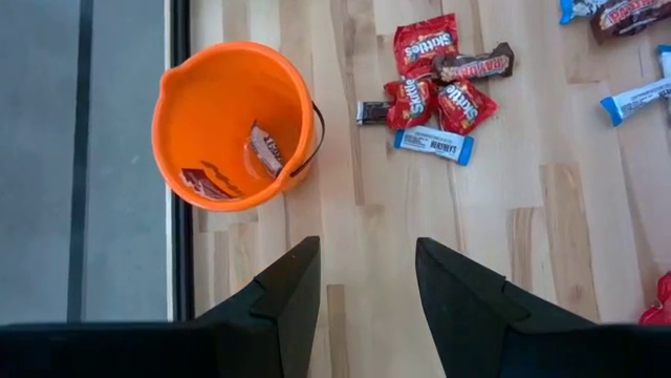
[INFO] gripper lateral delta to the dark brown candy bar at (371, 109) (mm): 31 right
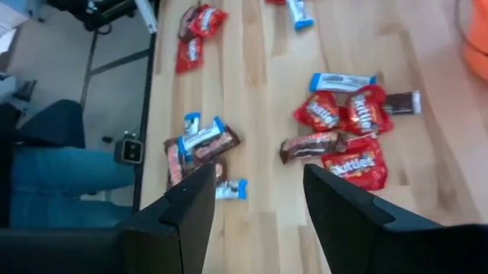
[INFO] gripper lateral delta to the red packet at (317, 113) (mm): 96 right
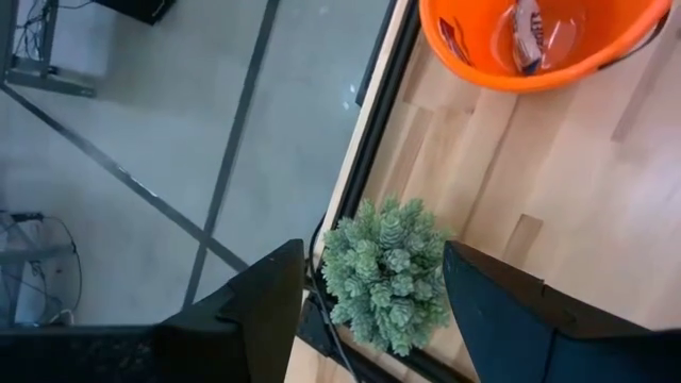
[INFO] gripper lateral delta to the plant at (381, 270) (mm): 24 right
